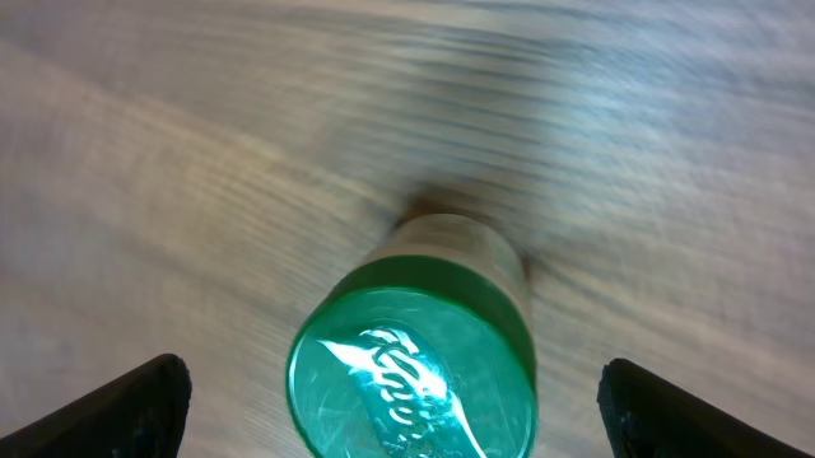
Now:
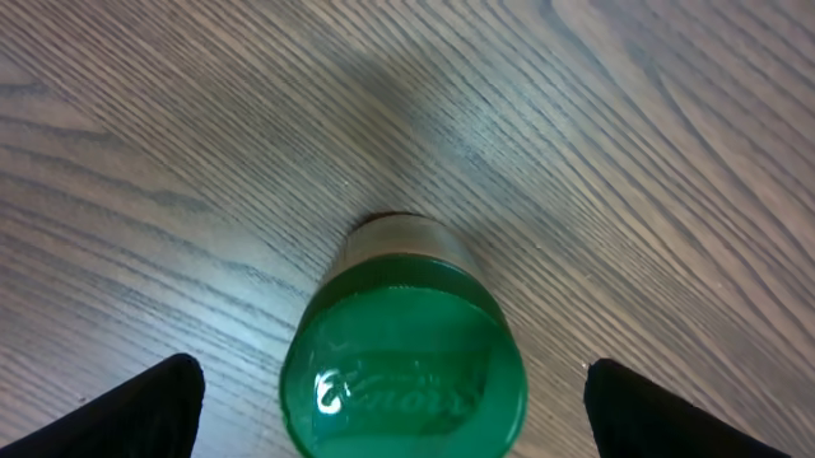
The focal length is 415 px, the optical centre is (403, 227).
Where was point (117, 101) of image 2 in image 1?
hidden
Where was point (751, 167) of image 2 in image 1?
[683, 318]
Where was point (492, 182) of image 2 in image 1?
hidden
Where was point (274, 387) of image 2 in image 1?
out of view
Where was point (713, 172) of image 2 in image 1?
[640, 331]
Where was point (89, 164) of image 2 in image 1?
hidden
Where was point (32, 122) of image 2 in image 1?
hidden
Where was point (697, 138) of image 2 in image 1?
[606, 303]
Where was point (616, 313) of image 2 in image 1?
out of view
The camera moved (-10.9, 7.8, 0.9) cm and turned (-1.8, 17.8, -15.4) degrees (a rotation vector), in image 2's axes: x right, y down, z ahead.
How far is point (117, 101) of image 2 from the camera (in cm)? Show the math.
Match in image 1: hidden, so can't triangulate
Depth by eye ≈ 17.1 cm
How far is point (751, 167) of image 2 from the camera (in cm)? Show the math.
Match in image 1: (683, 318)
Lens distortion: small
Corrected for the turn = (683, 318) rotated by (1.8, -17.8, 15.4) degrees = (497, 339)
Shift in x = 497 - 751 = -254 px
Pixels from centre = 497 - 403 = 94 px
Depth = (focal length · move right - pixels from centre · move ahead) / shift = (415 · (-10.9) - 94 · 0.9) / (-254) = (-4523.5 - 84.6) / (-254) = -4608.1 / (-254) = 18.1 cm
